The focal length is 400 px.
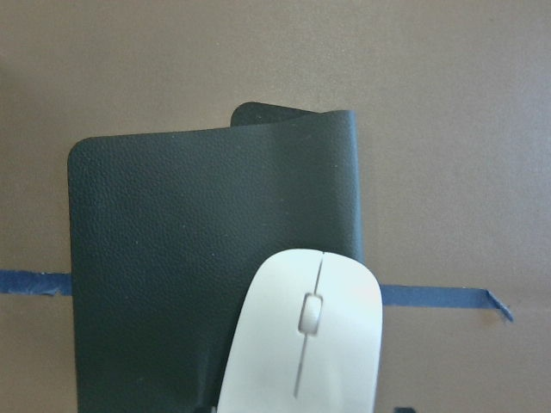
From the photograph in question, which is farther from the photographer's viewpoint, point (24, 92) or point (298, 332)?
point (24, 92)

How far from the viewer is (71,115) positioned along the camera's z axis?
187 mm

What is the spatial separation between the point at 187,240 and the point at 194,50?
9.6 centimetres

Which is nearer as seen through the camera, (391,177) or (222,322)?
(222,322)

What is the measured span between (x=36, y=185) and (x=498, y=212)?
0.225m

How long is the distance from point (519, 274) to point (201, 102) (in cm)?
18.2

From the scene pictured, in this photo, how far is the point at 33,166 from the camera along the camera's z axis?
18.0 centimetres

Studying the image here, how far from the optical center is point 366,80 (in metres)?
0.212

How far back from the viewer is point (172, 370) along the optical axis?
17.1cm

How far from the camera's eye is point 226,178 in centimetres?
18.8

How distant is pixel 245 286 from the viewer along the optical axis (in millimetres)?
181

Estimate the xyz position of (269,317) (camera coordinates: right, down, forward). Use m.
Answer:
(-0.002, 0.045, 0.166)

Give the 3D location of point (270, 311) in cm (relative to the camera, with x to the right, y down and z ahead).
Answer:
(-0.2, 4.3, 16.7)

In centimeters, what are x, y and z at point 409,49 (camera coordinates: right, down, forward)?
(7.3, -8.7, 21.8)

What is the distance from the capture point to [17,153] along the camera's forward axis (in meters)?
0.180

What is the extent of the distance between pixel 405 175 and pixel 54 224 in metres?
0.168

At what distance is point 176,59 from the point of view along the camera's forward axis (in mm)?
199

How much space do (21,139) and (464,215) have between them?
217mm

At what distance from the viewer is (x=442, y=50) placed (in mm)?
221

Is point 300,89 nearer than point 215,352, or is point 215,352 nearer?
point 215,352

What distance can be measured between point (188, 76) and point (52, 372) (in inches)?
5.77
